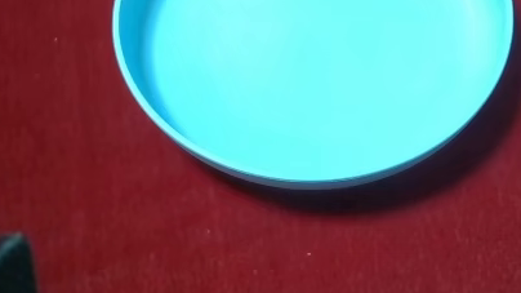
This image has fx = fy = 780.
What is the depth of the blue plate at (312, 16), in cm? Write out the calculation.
Physical size: about 20.7 cm
Edge pixels: (114, 25), (512, 25)
Size in pixels = 512 - 114 = 398 px
Distance = focal length * physical size / size in pixels = 780 * 20.7 / 398 = 40.6 cm
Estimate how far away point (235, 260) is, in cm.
37.5
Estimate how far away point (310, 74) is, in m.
0.42
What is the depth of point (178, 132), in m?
0.40
